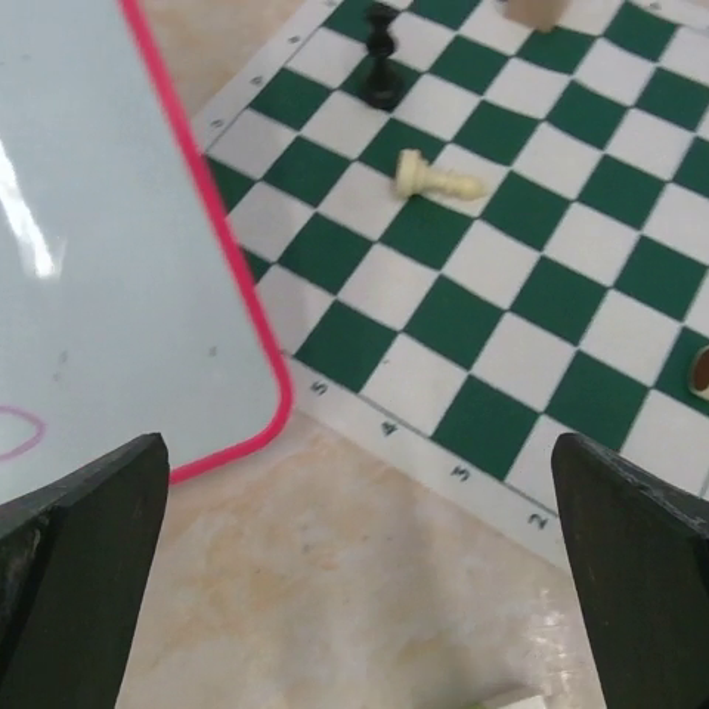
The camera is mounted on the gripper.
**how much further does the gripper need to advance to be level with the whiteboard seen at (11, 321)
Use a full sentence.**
Along the gripper's pointing direction, the whiteboard seen at (11, 321) lies ahead of the fingertips by 2.8 in.

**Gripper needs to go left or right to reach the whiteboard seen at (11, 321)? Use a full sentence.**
The side of the gripper that the whiteboard seen at (11, 321) is on is the left.

